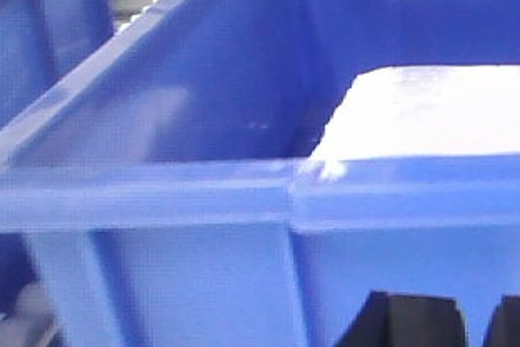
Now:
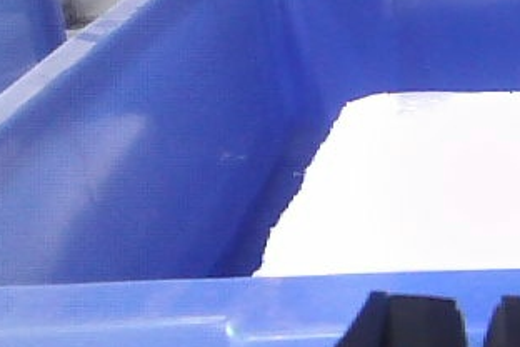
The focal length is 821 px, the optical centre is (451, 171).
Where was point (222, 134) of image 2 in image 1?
[253, 100]
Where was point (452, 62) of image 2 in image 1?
[449, 44]
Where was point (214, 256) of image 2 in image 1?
hidden
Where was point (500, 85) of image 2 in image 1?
[492, 64]
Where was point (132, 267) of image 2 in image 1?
hidden
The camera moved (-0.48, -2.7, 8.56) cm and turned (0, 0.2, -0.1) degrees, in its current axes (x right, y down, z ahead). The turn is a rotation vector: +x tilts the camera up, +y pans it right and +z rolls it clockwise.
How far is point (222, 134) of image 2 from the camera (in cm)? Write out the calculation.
Match in image 1: (253, 100)
Lens distortion: small
Corrected for the turn = (253, 100) rotated by (0, -0.2, 0.1) degrees = (250, 100)
Parallax in y = 100 - 134 = -34 px
Pixels from centre = 100 - 171 = -71 px
Depth = (focal length · move down - pixels from centre · move ahead) / parallax = (821 · (-2.7) - (-71) · 8.56) / (-34) = (-2216.7 - (-607.76)) / (-34) = -1608.94 / (-34) = 47.3 cm
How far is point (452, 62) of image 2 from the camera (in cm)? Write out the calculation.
Match in image 1: (449, 44)
Lens distortion: small
Corrected for the turn = (449, 44) rotated by (0, -0.2, 0.1) degrees = (446, 44)
Parallax in y = 44 - 62 = -18 px
Pixels from centre = 44 - 171 = -127 px
Depth = (focal length · move down - pixels from centre · move ahead) / parallax = (821 · (-2.7) - (-127) · 8.56) / (-18) = (-2216.7 - (-1087.12)) / (-18) = -1129.58 / (-18) = 62.8 cm
